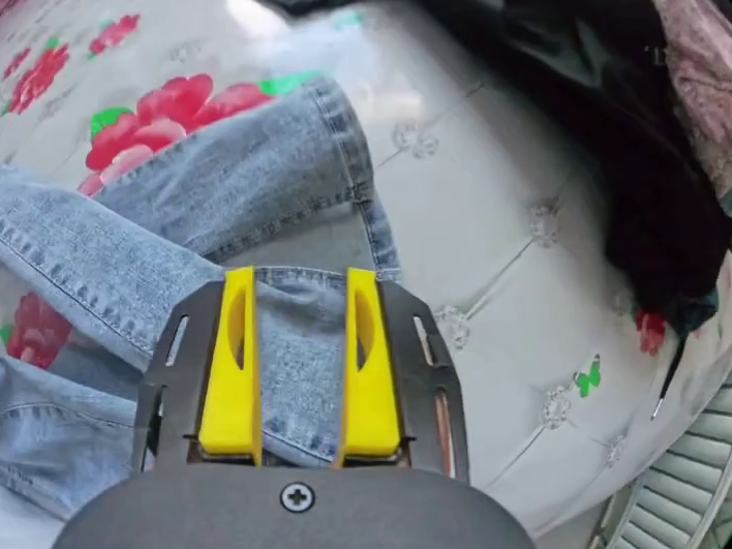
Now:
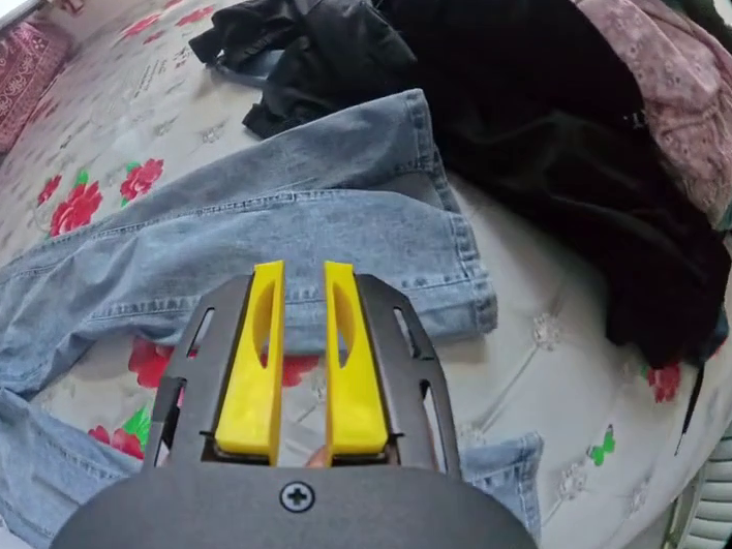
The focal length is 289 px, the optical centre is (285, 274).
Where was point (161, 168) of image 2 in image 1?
[137, 21]
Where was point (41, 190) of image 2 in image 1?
[9, 65]
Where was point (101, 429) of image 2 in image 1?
[37, 294]
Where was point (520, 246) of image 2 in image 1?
[524, 134]
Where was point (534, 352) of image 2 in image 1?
[528, 243]
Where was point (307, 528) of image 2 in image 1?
on the gripper
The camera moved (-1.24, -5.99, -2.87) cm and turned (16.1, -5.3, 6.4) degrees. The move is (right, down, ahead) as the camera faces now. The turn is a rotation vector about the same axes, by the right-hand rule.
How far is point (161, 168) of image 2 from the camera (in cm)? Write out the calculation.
Match in image 1: (137, 21)
Lens distortion: too large to triangulate
Depth by eye: about 37.4 cm
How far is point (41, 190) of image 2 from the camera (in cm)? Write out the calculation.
Match in image 1: (9, 65)
Lens distortion: too large to triangulate
Depth by eye: about 49.6 cm
